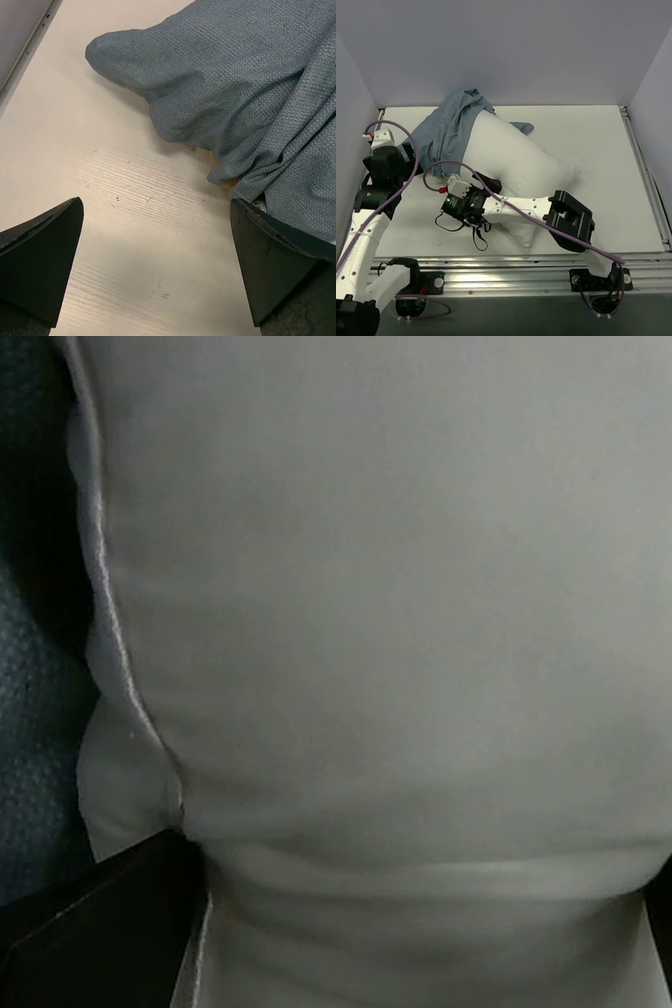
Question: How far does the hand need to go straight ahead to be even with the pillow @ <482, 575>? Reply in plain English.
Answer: Approximately 0.006 m.

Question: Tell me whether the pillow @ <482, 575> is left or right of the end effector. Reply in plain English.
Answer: It's right for the pillow @ <482, 575>.

